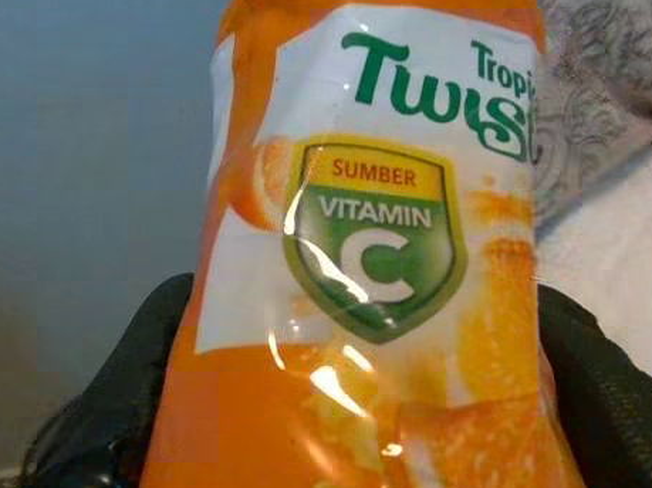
Q1. the depth at the point at (266, 250), in millimeters? Roughly is fine.
A1. About 66 millimetres.

Q2. Is the orange drink bottle at pixel (381, 302) more than 39 millimetres from where the picture was taken? Answer yes or no.
A2. Yes.

Q3. How far back from the lens is the point at (209, 274), in millimeters? Roughly is fine.
A3. About 68 millimetres.

Q4. I need the actual distance from the orange drink bottle at pixel (381, 302) to the point at (587, 169), not the on-screen one. Report lengths in millimeters. Roughly is fine.
A4. About 400 millimetres.

Q5. From the camera, how far is the point at (591, 151), in millimeters? Roughly is fine.
A5. About 416 millimetres.

Q6. Work out whether the point at (426, 143) or the point at (587, 169) is the more distant one.
A6. The point at (587, 169).

